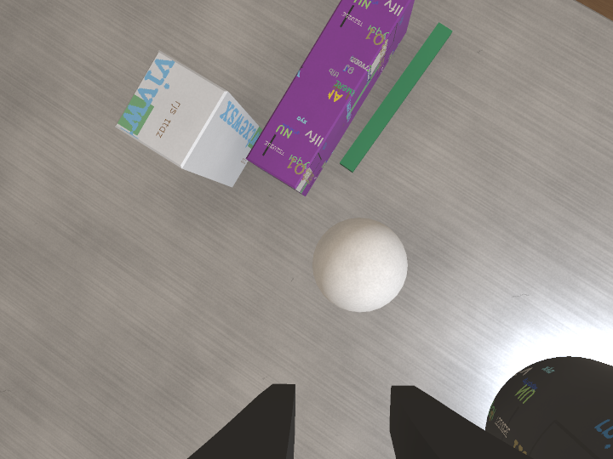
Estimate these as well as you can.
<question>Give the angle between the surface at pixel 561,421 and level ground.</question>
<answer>87°</answer>
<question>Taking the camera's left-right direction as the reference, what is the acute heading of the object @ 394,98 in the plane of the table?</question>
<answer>55°</answer>
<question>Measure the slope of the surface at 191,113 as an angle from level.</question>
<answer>0°</answer>
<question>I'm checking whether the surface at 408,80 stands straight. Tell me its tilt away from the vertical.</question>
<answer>90°</answer>
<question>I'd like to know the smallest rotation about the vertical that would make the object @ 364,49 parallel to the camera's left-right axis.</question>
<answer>58°</answer>
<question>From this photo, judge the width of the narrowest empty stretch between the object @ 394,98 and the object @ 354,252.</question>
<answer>3 cm</answer>
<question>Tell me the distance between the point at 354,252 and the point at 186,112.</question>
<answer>9 cm</answer>
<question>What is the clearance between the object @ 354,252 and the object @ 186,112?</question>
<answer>5 cm</answer>
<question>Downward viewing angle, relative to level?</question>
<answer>84°</answer>
